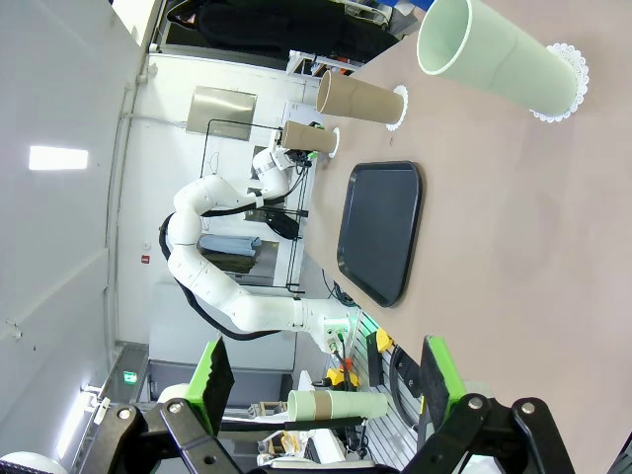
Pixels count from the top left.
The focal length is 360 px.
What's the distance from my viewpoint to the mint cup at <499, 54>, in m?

0.238 m

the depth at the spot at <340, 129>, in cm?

103.4 cm

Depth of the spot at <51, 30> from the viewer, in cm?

154.0 cm

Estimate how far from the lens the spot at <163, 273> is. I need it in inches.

160.9 in

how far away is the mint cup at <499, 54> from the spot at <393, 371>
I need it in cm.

76.6 cm

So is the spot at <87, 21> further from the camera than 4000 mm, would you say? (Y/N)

N

